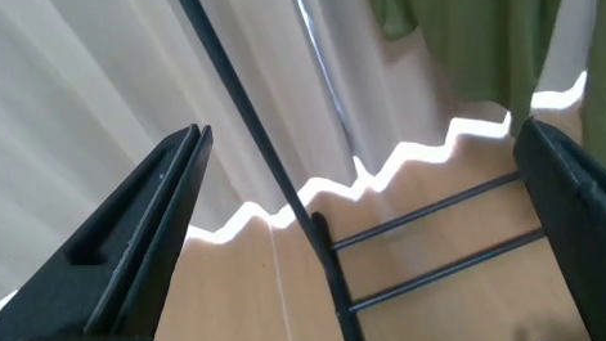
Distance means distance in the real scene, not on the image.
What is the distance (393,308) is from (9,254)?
0.88 m

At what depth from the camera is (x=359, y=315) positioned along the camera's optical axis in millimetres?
858

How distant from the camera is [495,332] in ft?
2.48

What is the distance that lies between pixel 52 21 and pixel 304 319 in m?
0.71

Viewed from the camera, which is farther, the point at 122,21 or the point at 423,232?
the point at 423,232

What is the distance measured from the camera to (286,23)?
735 millimetres

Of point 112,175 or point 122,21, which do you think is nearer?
point 122,21

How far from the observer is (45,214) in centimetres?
95.5

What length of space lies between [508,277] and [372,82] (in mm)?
476

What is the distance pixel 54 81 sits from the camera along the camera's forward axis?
29.52 inches

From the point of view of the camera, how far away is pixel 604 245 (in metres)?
0.10

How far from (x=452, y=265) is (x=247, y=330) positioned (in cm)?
45.7

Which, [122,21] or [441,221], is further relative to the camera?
[441,221]

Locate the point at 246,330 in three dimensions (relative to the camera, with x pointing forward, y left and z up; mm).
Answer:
(926, 120, -343)

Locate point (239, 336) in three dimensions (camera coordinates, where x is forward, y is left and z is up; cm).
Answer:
(92.2, 13.3, -35.5)

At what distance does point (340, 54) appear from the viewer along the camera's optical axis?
0.80 m

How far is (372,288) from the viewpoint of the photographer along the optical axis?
88.8 cm

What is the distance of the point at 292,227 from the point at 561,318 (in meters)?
0.61

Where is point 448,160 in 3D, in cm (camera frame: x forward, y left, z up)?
(103.4, -36.7, 2.7)

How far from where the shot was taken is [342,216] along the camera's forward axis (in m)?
1.03

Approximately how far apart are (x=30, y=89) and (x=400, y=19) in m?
0.67
